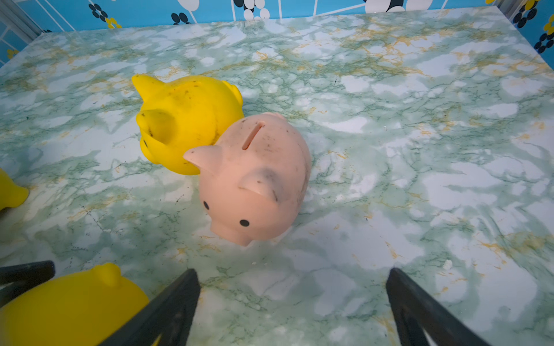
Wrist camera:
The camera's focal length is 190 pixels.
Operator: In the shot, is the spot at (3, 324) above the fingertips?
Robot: No
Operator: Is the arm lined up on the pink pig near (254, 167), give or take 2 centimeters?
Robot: No
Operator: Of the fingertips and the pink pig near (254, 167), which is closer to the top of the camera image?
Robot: The pink pig near (254, 167)
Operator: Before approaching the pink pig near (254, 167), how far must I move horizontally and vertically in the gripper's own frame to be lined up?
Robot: 2.6 centimeters to the left, then 2.4 centimeters up
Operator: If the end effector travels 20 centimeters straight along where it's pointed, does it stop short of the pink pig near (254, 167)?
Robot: No
